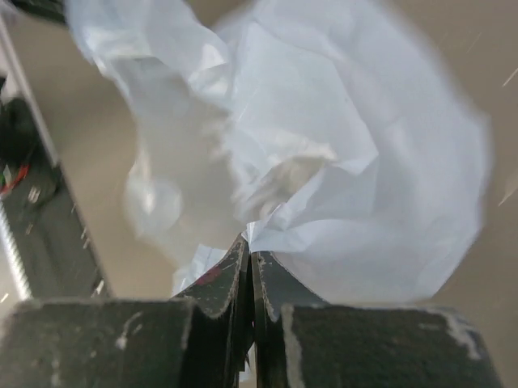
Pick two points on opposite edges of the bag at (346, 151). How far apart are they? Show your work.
Real size ≈ 45.1 cm
Edges: (139, 151), (488, 151)
Size in the image = 488 - 139 = 349 px
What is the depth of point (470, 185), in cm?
36.0
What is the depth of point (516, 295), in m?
0.335
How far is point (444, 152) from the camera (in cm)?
36.7
